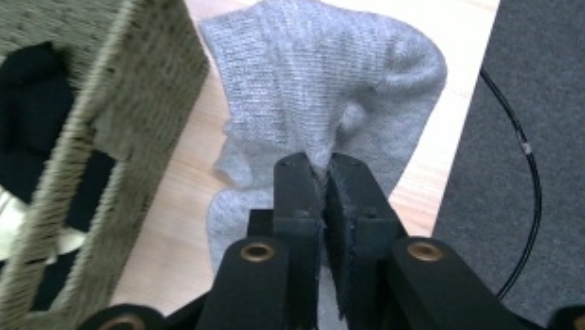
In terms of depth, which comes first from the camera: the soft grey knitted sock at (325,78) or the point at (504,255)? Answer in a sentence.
When the soft grey knitted sock at (325,78) and the point at (504,255) are compared by distance to the camera, the closer is the soft grey knitted sock at (325,78).

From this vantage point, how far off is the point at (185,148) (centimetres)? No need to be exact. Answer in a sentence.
The camera sees the point at (185,148) at a depth of 28 cm.

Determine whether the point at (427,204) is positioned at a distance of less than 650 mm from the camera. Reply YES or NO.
YES

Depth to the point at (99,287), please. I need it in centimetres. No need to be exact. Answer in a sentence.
The distance between the lens and the point at (99,287) is 23 cm.

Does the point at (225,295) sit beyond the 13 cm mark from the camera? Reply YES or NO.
NO

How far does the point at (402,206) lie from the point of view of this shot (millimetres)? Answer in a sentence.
In this image, the depth of the point at (402,206) is roughly 275 mm.

